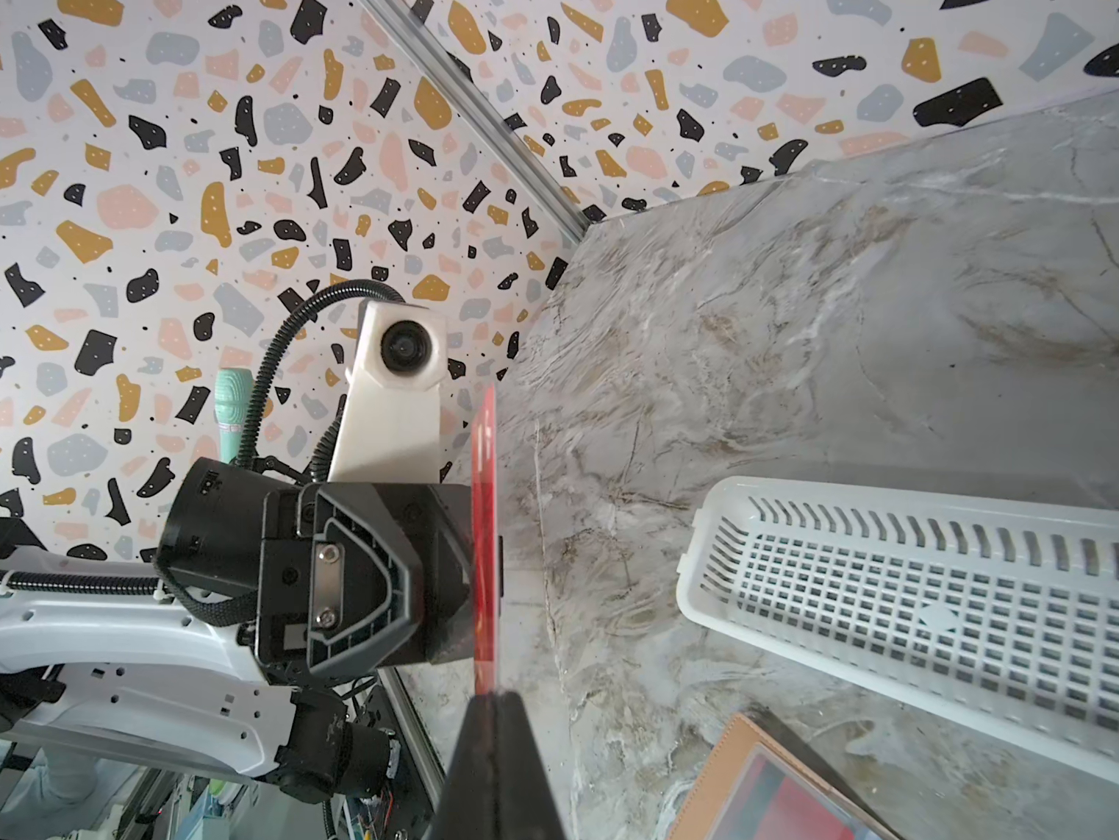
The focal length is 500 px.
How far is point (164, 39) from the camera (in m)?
0.607
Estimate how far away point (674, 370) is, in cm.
53.4
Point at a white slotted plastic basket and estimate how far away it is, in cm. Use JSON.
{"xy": [964, 604], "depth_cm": 27.2}
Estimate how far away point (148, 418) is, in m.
0.673
